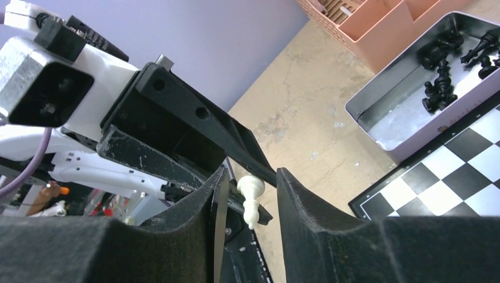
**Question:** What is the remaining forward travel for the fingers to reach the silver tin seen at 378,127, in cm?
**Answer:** Approx. 18.9 cm

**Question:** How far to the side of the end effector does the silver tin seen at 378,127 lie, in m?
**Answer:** 0.195 m to the right

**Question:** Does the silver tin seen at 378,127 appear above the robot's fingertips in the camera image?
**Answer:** Yes

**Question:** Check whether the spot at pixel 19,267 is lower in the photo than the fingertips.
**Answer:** Yes

